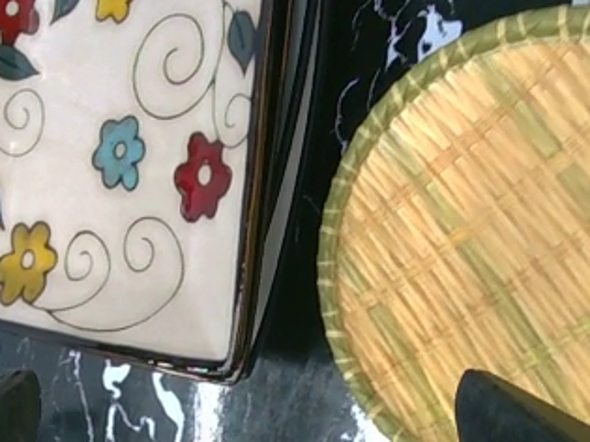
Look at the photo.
Can you tell how far point [358, 225] is from the camera in mm? Answer in a sentence.
=> The distance from the camera to point [358, 225] comes out to 308mm.
Which lies at a shorter distance from the camera: the flowered plates at [117, 98] or point [487, 124]? Use a full sentence.
=> Of the flowered plates at [117, 98] and point [487, 124], the one in front from the camera's view is point [487, 124].
Please verify whether the lens is less than 500mm from point [338, 368].
=> yes
how far is point [487, 124] from the flowered plates at [117, 98] in real life
Answer in mm. Use a full sentence.
=> The distance of the flowered plates at [117, 98] from point [487, 124] is about 173mm.
